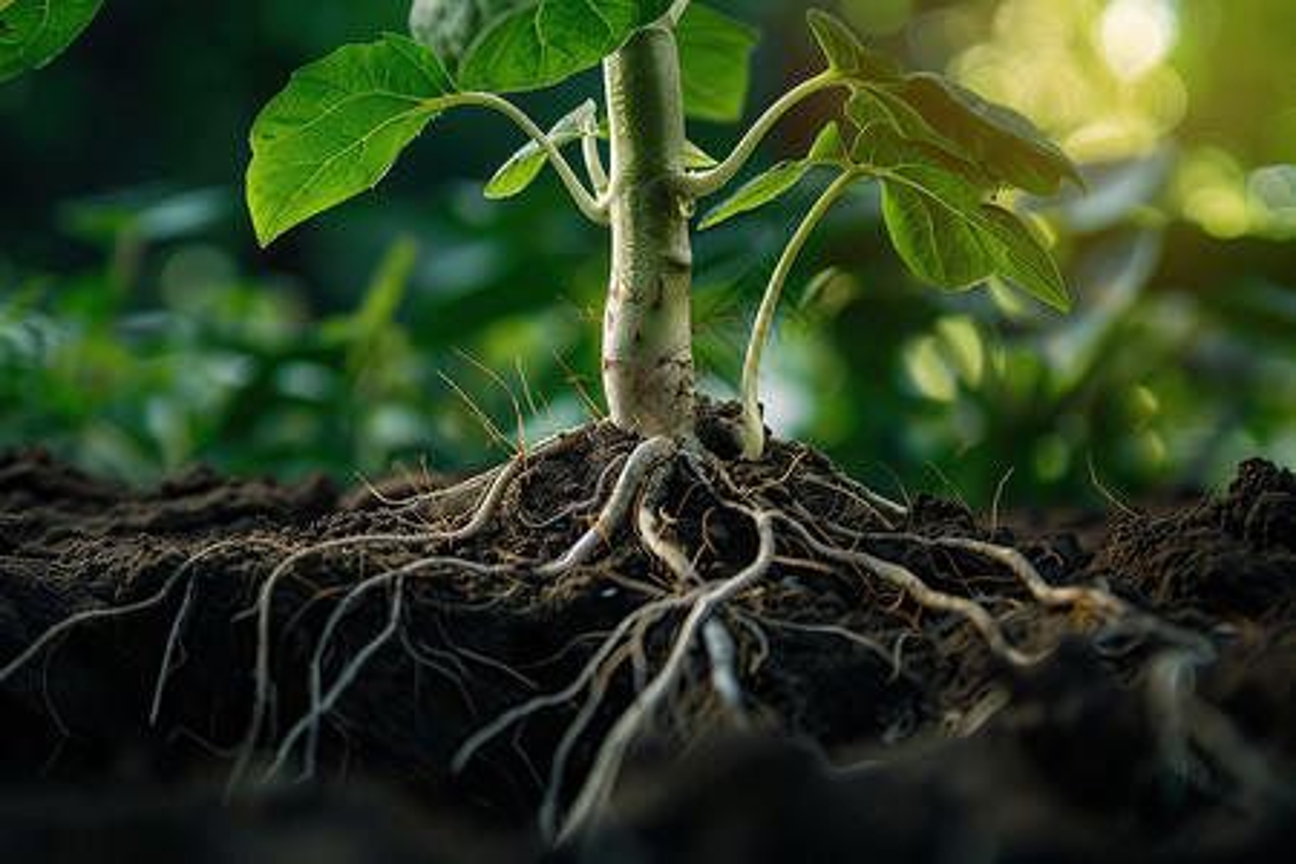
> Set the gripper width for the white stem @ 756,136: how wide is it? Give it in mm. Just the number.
4
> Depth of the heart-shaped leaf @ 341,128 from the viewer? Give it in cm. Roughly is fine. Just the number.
47
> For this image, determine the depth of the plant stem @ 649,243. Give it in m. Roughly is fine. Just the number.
0.48
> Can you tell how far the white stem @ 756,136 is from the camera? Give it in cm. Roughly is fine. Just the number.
48
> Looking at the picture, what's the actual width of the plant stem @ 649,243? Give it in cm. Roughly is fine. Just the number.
2
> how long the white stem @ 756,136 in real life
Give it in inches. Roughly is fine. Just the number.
2
